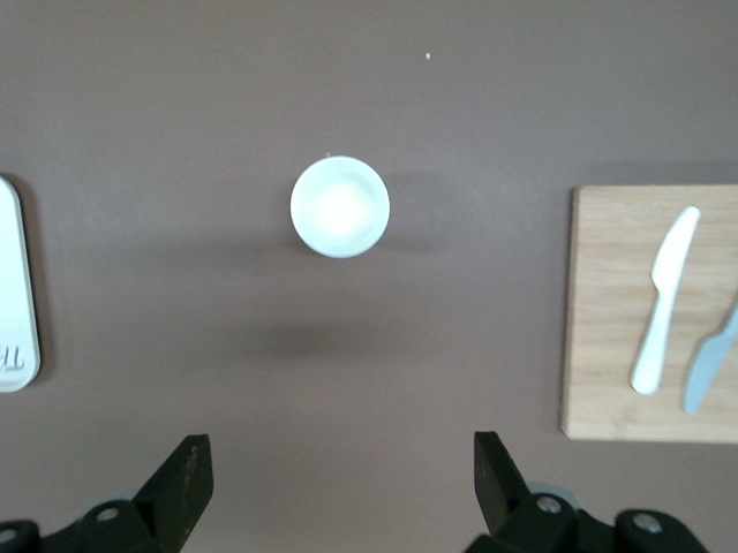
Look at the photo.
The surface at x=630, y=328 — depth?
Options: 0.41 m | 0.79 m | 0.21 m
0.41 m
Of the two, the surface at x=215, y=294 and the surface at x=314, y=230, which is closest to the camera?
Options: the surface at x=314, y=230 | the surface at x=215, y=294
the surface at x=314, y=230
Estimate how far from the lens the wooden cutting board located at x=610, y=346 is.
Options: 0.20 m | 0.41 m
0.41 m
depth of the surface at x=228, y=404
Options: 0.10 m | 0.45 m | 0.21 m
0.45 m
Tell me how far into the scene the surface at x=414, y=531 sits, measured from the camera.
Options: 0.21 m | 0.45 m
0.45 m
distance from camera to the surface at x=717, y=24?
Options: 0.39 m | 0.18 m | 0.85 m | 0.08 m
0.39 m
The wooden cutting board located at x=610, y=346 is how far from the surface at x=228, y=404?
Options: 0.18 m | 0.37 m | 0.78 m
0.37 m
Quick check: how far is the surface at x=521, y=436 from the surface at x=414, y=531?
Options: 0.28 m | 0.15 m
0.15 m
